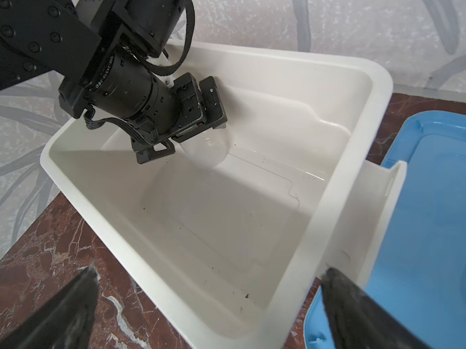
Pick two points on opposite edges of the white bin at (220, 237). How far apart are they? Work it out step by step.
Real span ≈ 24.4 cm
Edge pixels: (126, 269), (389, 74)
Span in the image = √((389 − 126)² + (269 − 74)²) = 327 px
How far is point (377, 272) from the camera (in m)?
0.25
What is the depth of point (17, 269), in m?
0.43
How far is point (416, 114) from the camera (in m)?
0.31
